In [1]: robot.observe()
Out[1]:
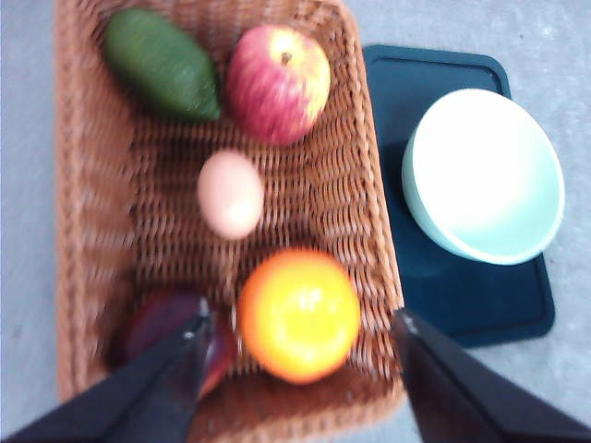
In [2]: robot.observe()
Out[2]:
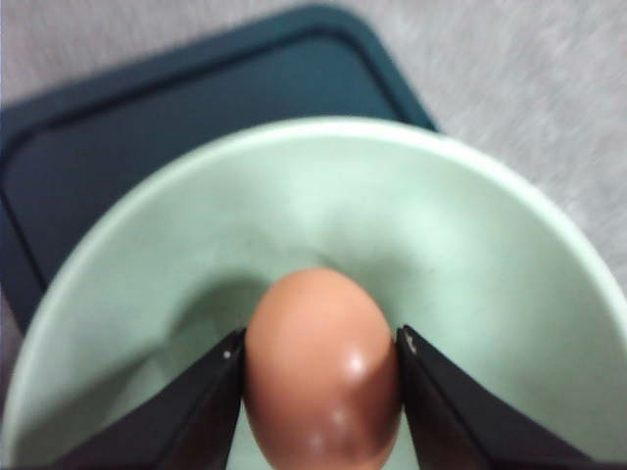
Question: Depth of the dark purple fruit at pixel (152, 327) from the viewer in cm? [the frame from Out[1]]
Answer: The camera is 22.3cm from the dark purple fruit at pixel (152, 327).

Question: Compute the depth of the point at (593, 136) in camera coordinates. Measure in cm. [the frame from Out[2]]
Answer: 20.6cm.

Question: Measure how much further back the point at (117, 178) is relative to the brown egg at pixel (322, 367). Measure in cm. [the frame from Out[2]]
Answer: About 5.7cm.

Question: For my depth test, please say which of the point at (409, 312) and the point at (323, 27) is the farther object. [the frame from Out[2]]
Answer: The point at (323, 27) lies farther out.

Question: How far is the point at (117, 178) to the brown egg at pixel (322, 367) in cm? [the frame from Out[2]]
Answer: Just about 10.7cm.

